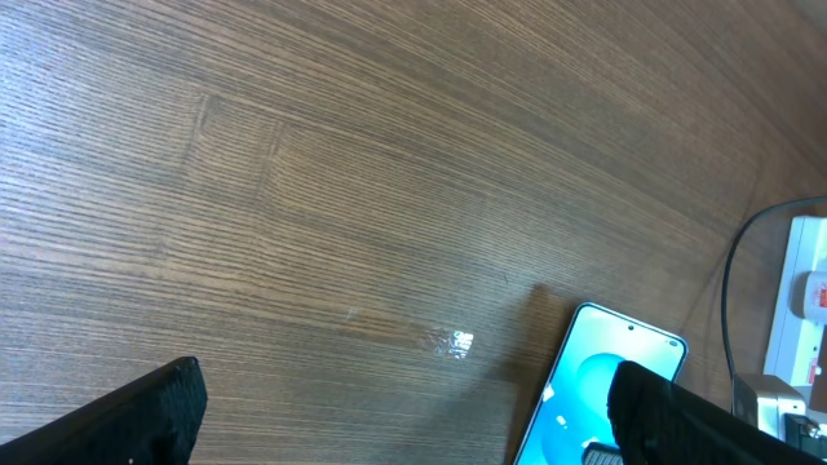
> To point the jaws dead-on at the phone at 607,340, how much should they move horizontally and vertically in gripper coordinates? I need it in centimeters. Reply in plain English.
To center the phone at 607,340 on the tool axis, the gripper moves 14.2 cm right and 13.2 cm down.
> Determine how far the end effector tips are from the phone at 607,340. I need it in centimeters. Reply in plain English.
Straight-line range from the fingertips to the phone at 607,340: 25.8 cm.
